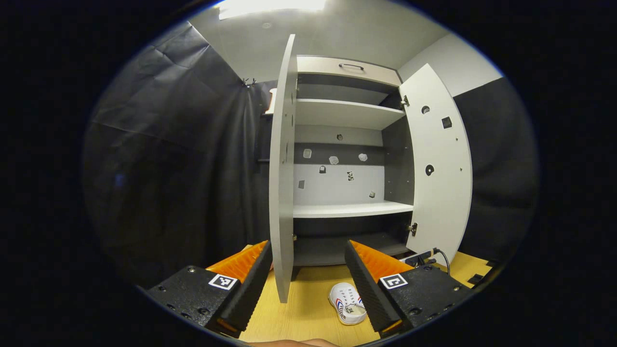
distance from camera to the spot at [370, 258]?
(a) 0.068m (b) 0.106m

b

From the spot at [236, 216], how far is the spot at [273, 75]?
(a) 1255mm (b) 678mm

a

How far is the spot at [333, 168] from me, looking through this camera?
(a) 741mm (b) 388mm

a

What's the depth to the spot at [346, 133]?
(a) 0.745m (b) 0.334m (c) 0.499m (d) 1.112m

a

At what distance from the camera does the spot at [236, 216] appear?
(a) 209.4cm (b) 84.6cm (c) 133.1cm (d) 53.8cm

b

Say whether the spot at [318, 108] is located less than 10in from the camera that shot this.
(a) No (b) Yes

a

